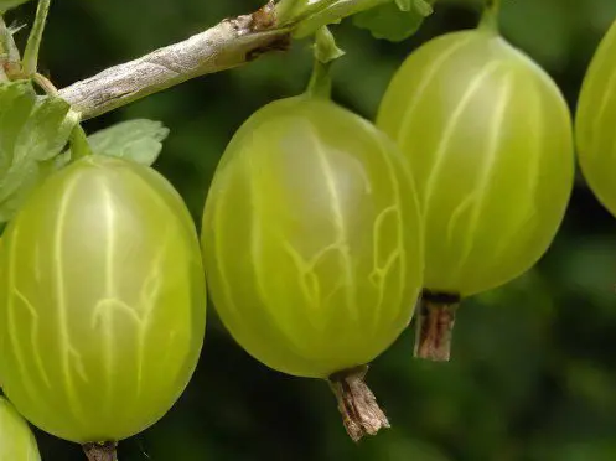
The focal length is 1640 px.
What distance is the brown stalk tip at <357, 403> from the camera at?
11.9 cm
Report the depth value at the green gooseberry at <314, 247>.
11.5 cm
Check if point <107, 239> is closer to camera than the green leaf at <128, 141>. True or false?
true
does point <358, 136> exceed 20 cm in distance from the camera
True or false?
false
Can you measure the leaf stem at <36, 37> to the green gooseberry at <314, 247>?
2.7 cm
